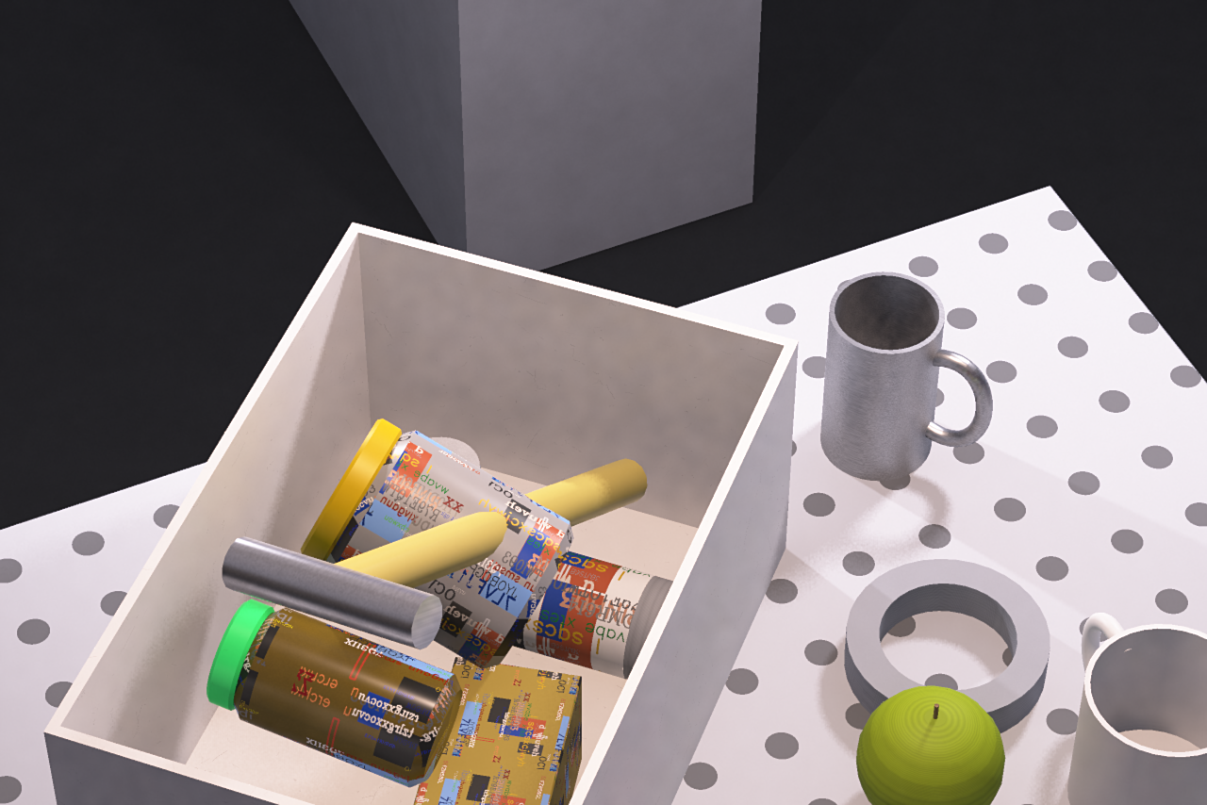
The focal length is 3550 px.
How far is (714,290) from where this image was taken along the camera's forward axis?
338.3cm

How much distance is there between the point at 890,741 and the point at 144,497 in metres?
0.477

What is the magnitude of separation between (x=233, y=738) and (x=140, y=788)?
0.672ft

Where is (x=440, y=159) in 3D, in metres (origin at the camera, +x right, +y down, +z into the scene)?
(-0.152, -0.227, 3.320)

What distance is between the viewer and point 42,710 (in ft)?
6.389

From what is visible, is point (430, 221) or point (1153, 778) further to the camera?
point (430, 221)

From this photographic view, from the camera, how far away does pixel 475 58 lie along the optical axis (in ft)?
10.392

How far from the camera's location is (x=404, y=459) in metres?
1.824

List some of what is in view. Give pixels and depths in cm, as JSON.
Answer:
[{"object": "mug", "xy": [1145, 709], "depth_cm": 192.2}]

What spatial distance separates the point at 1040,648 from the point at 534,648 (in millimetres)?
278

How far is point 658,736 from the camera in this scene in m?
1.825

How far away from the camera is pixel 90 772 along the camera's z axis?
1.734m

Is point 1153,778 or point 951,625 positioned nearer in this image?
point 1153,778

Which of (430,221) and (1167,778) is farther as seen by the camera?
(430,221)

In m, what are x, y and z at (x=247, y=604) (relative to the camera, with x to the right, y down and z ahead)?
(-0.181, 0.103, 1.807)

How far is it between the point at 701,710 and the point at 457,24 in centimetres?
132.9

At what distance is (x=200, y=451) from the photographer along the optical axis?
127.53 inches

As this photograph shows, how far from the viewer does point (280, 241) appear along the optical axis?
3.427m
